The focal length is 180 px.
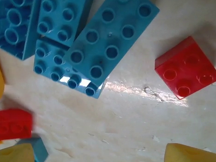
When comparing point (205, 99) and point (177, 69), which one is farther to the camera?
point (205, 99)

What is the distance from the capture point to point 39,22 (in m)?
0.136

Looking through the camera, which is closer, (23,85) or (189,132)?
(189,132)

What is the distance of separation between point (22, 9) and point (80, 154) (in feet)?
0.566

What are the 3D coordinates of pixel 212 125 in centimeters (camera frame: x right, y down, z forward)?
(9.2, 3.9, 16.2)

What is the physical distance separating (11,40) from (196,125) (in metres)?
0.178

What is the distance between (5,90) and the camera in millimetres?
205

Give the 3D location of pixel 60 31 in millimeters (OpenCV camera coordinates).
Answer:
(-35, -36, 131)

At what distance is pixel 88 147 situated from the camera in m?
0.213

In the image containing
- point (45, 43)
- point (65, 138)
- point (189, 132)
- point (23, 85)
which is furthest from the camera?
point (65, 138)

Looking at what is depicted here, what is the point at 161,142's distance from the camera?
18.4cm

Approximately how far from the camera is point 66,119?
0.202 m

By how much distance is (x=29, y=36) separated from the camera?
0.138 meters

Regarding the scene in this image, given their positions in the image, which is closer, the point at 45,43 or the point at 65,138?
the point at 45,43

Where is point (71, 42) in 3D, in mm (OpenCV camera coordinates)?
(-28, -30, 138)

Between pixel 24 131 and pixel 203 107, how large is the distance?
194 millimetres

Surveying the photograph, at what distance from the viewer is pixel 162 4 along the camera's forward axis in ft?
0.427

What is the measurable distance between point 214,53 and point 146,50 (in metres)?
0.049

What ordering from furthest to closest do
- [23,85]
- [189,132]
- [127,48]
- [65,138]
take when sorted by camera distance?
1. [65,138]
2. [23,85]
3. [189,132]
4. [127,48]

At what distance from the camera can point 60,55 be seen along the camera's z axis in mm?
142

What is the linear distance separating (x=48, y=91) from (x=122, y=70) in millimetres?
84

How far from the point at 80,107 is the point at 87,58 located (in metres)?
0.084

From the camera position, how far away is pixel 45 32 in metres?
0.135
